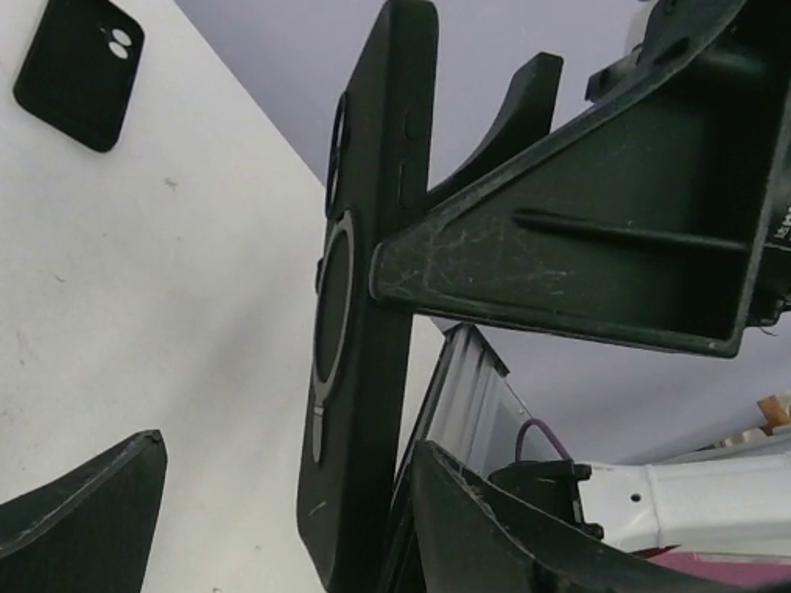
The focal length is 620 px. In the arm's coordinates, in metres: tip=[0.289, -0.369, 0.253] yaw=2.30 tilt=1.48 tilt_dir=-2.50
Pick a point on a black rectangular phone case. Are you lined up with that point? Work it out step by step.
Black rectangular phone case: at (81, 63)
Where the gripper would land if lowered vertically: (284, 450)
Error right in the image ~ -0.043 m
Error up in the image ~ 0.379 m
Image right, in the arm's axes = (cos(yaw), sin(yaw)) = (cos(2.30), sin(2.30)) = (-0.666, 0.746)
Image up, in the arm's axes = (-sin(yaw), cos(yaw)) = (-0.746, -0.666)
Move = error right * image right + error up * image up = -0.043 * (-0.666, 0.746) + 0.379 * (-0.746, -0.666) = (-0.254, -0.284) m
New position = tip + move = (0.289, -0.369) + (-0.254, -0.284) = (0.035, -0.653) m
Length of the move = sqrt((-0.254)**2 + (-0.284)**2) = 0.381 m
Lined up (within 0.02 m)? 0.381 >= 0.02, so no
